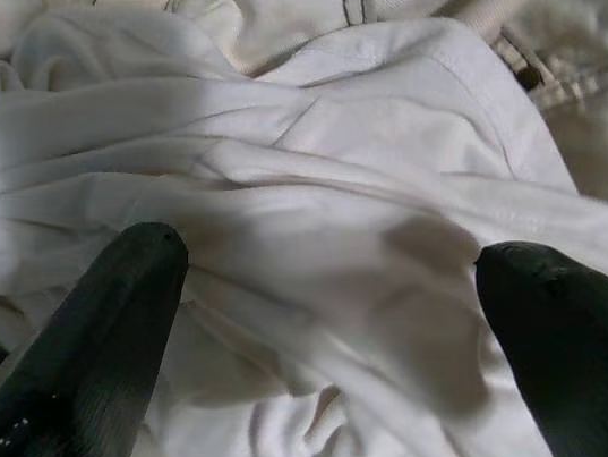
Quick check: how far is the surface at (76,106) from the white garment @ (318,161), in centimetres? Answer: approximately 6.3 cm
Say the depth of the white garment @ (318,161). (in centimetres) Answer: approximately 11.1 cm
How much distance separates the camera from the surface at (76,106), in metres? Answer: approximately 0.113 m
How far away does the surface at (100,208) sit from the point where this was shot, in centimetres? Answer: approximately 10.8 cm
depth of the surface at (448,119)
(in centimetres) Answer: approximately 12.5 cm
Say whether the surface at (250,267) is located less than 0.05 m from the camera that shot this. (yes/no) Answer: no
